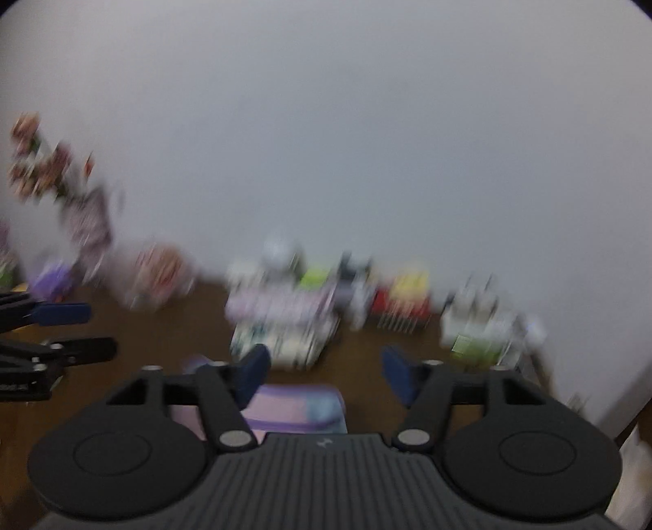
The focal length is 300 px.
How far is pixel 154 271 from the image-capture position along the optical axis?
60.7 centimetres

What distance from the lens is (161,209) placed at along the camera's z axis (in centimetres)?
69.6

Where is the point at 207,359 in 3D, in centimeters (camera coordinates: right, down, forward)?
(-19.9, 13.9, 47.0)

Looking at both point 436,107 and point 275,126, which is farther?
point 275,126

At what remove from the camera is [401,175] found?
528mm

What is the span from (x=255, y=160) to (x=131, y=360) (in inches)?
18.10

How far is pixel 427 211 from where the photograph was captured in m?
0.546

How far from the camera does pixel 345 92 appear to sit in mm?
475

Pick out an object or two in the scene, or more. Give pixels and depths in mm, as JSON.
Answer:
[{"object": "wall", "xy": [367, 143], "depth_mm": 514}]

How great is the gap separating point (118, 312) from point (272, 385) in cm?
43.2

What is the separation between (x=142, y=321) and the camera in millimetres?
552

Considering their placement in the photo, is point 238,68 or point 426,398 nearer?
point 426,398

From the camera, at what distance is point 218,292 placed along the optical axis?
2.161 ft

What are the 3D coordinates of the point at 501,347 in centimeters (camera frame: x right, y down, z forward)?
(29.9, 12.2, 44.7)

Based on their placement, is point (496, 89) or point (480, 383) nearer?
point (480, 383)

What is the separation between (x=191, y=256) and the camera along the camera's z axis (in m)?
0.737

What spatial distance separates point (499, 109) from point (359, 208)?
334mm

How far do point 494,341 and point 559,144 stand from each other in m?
0.391
